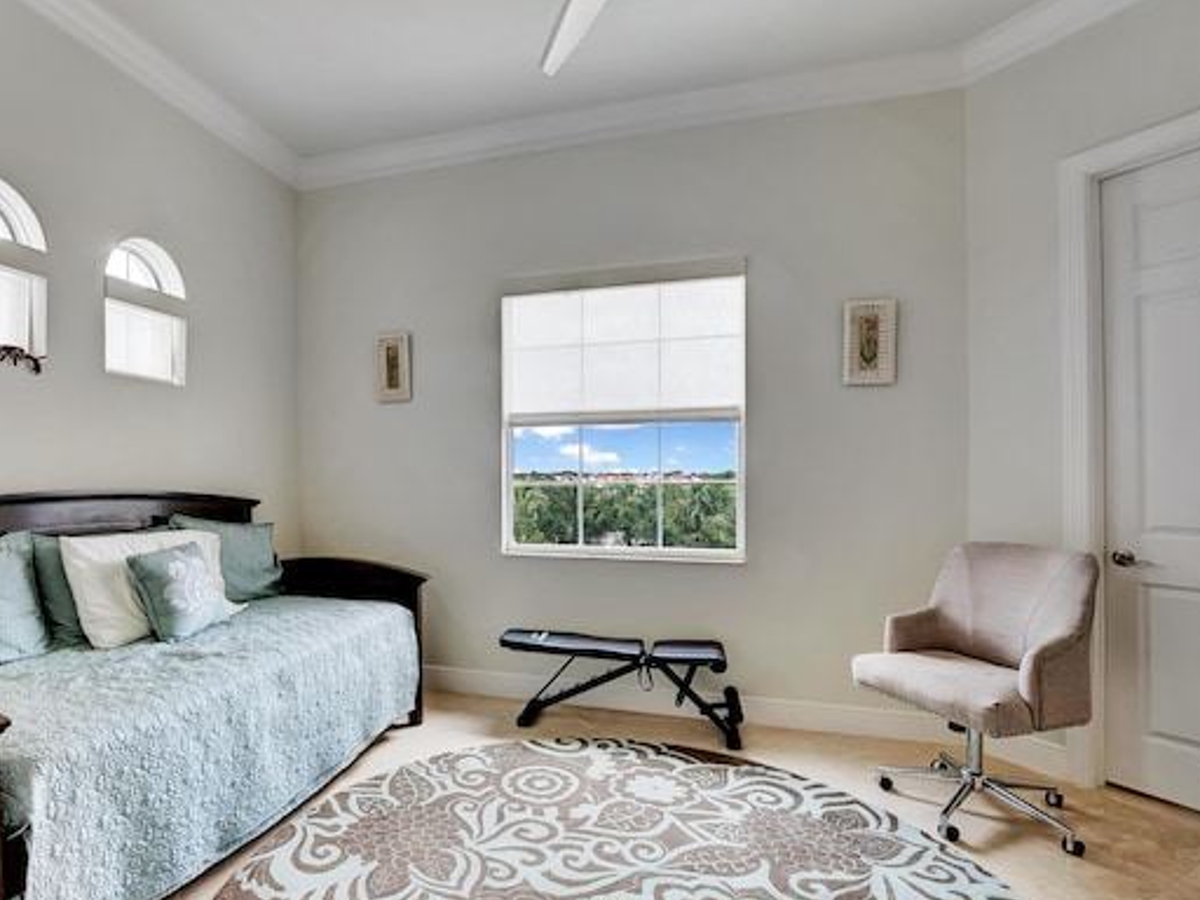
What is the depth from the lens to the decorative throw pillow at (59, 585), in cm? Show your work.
Opposite edges: (41, 534), (69, 645)
Physical span across the line of sight: about 38.9 cm
Span in pixels = sqrt((69 - 41)^2 + (645 - 534)^2) = 114 px
Focal length: about 660 px
Depth = focal length * physical span / span in pixels = 660 * 38.9 / 114 = 225.2 cm
